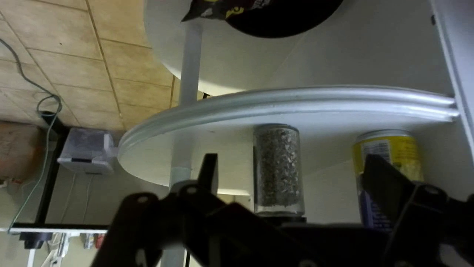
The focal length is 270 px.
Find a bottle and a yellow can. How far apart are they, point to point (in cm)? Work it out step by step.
Bottle: pixel (278, 171), depth ≈ 22.8 cm
Yellow can: pixel (405, 151), depth ≈ 24.2 cm
Difference across the image ≈ 11.6 cm
Depth difference = 24.2 - 22.8 = 1.4 cm
Straight-line distance = √(difference across the image² + depth difference²) = √(11.6² + 1.4²) = 11.7 cm
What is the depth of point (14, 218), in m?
1.840
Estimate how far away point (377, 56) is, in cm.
31.8
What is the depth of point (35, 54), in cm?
123.5
